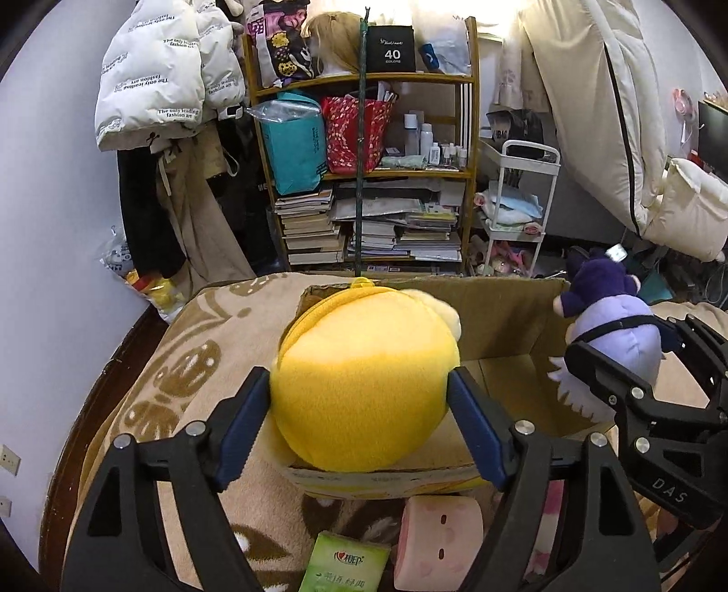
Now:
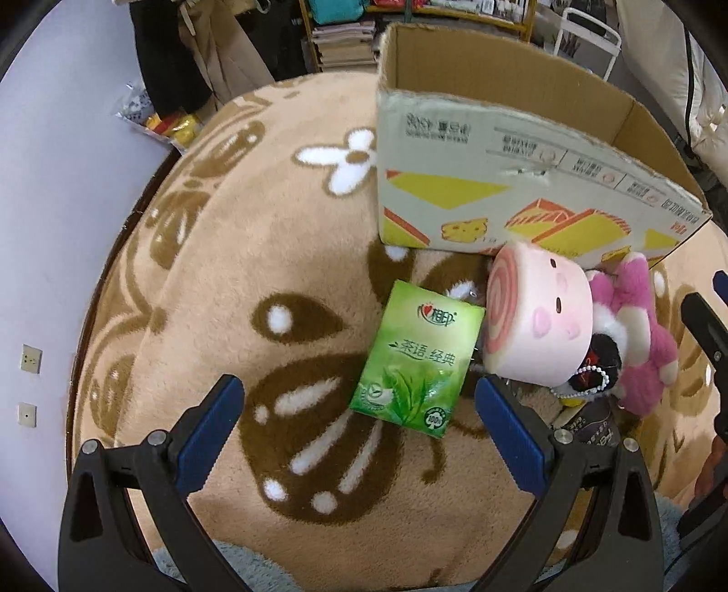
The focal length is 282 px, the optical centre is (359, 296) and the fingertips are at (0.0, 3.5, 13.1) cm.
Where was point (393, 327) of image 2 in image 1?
[318, 563]
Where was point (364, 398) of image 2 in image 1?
out of view
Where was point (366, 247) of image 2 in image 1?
[300, 498]
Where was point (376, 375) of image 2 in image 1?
[308, 589]
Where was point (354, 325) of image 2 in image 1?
[294, 554]
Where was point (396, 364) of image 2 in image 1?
[321, 585]
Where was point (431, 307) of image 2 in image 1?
[344, 553]
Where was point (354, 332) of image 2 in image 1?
[294, 558]
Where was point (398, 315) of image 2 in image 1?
[321, 557]
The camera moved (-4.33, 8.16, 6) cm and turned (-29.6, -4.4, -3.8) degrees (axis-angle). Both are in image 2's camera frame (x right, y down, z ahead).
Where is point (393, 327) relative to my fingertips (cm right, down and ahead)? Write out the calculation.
Match in image 1: (318, 563)
Lens distortion: too large to triangulate
Depth ≈ 14.1 cm
Right of the camera = (x − centre x) × depth / focal length = (393 − 359) × 14.1 / 282 = 1.7 cm
Down from the camera = (y − centre y) × depth / focal length = (327 − 296) × 14.1 / 282 = 1.5 cm
Offset = (right, down, depth) − fingertips = (1.7, 1.5, 14.1) − (0.0, 3.5, 13.1) = (1.7, -2.0, 1.0) cm
Between the fingers? no
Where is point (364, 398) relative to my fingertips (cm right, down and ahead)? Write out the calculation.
Match in image 1: out of view, so can't triangulate
Depth ≈ 13.6 cm
Right of the camera ≈ 0.2 cm
Down from the camera ≈ 5.1 cm
Offset = (right, down, depth) − fingertips = (0.2, 5.1, 13.6) − (0.0, 3.5, 13.1) = (0.2, 1.6, 0.5) cm
Between the fingers? maybe
